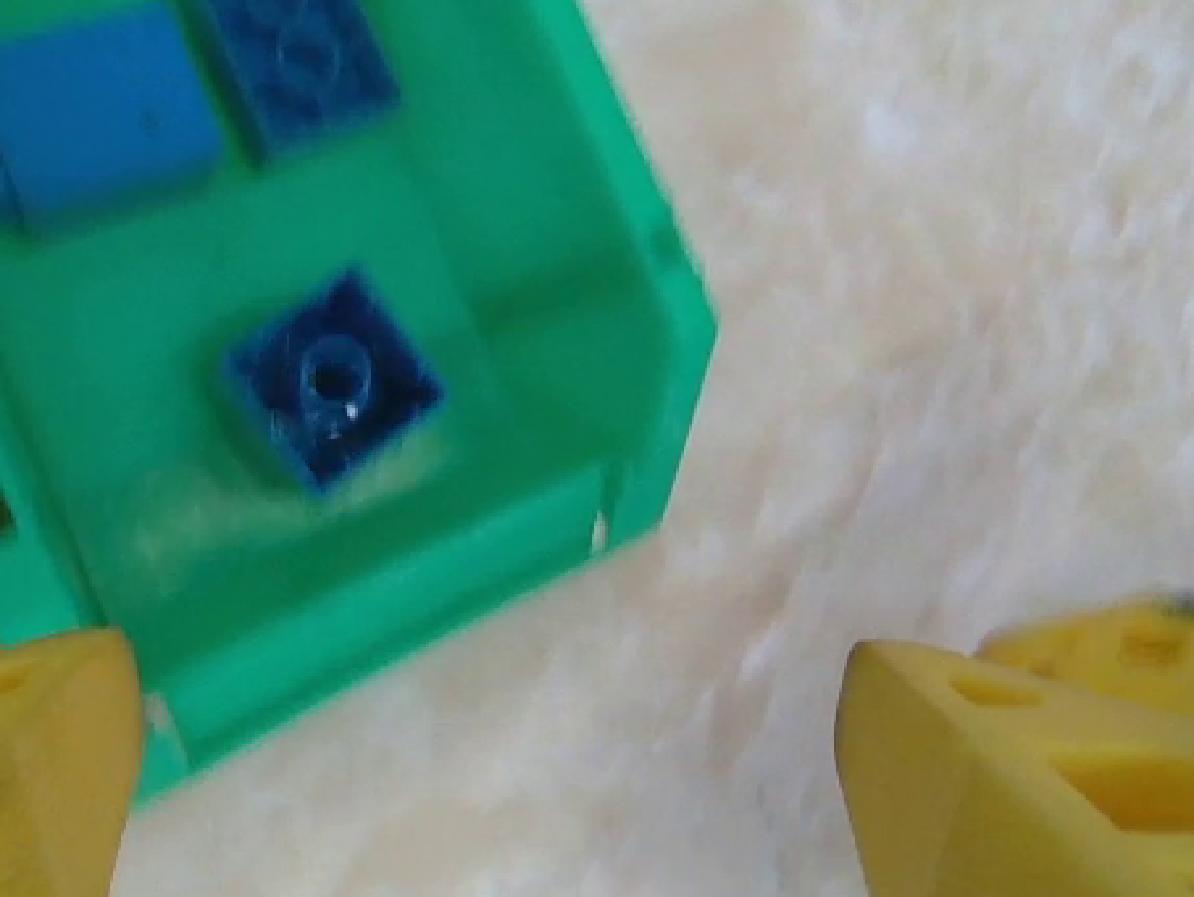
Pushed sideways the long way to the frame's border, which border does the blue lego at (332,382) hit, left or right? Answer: right
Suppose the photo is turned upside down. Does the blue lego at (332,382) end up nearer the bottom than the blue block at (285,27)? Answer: no
